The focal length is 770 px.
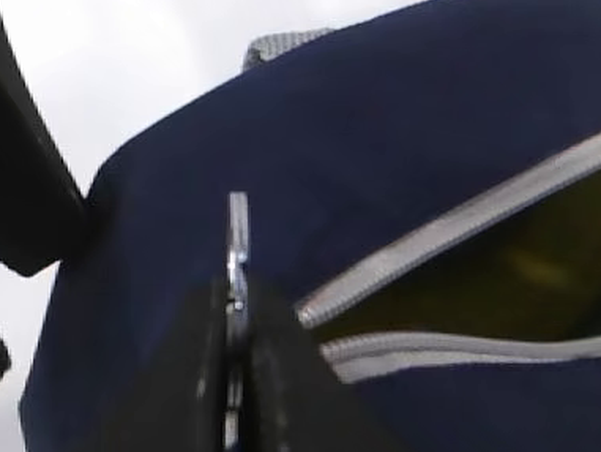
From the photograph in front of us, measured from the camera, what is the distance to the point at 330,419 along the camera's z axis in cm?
8.1

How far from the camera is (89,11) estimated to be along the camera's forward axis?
0.518 m

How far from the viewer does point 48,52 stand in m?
0.491

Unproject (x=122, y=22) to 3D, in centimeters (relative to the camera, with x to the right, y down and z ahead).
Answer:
(-12.2, -13.8, 51.4)

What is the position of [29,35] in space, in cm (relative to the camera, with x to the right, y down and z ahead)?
(-18.1, -12.7, 49.9)

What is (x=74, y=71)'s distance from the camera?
482mm

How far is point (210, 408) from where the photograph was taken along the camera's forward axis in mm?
83

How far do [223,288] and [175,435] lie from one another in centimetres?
3.6

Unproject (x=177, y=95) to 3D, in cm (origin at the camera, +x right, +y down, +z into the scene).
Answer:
(-7.7, -8.2, 47.7)

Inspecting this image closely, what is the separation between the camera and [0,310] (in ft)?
1.162

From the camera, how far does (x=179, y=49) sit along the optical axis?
0.502m

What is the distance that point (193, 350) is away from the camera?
3.69 inches

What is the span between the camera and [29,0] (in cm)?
52.0
